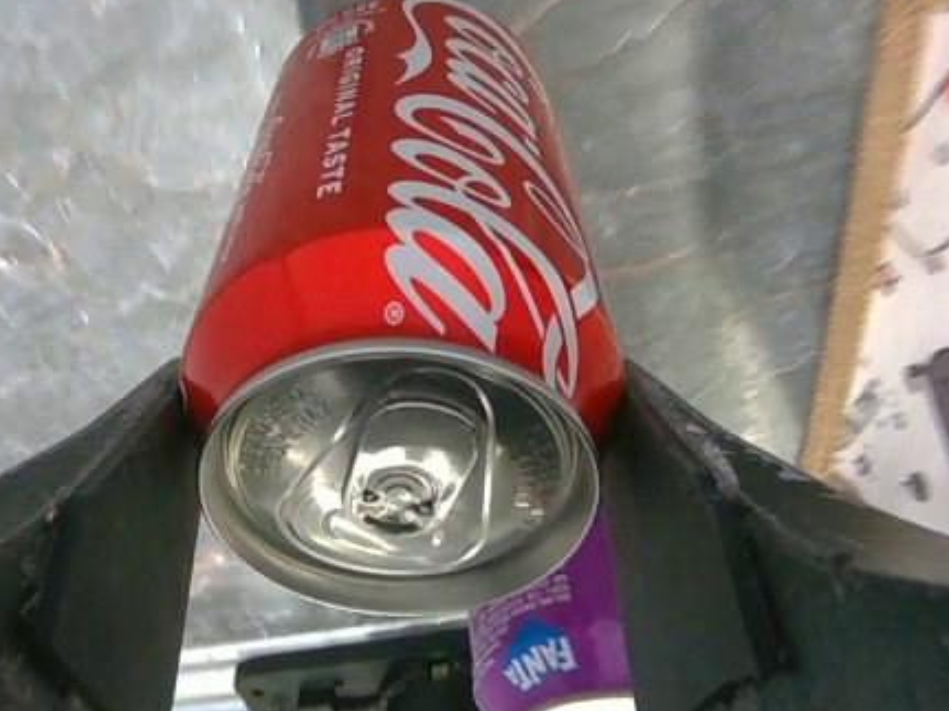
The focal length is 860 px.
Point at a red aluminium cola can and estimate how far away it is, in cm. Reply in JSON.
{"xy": [401, 377], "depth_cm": 11.2}
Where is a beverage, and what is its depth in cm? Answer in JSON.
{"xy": [553, 692], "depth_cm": 21.7}
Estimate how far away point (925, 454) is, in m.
0.267
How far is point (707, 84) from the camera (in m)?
0.238
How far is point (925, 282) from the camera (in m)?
0.248
